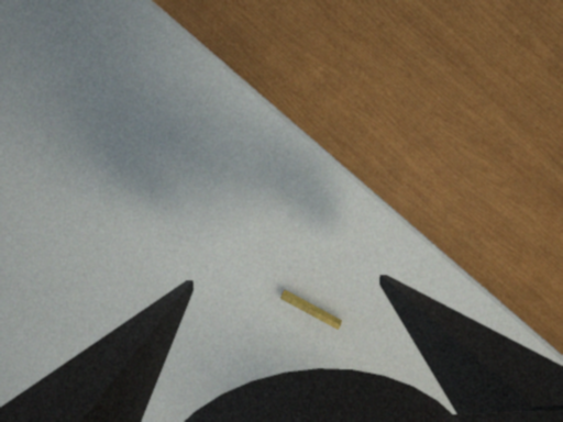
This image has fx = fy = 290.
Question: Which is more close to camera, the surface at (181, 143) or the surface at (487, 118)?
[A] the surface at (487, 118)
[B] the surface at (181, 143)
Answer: B

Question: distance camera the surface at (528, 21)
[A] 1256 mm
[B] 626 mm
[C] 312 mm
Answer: B

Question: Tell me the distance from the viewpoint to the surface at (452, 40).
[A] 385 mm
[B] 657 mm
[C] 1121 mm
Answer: B

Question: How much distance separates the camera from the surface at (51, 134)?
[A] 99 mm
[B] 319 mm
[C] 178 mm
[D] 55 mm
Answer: C

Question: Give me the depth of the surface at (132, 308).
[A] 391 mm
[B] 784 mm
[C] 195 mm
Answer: C

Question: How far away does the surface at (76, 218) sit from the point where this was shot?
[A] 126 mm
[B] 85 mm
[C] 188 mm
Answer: C

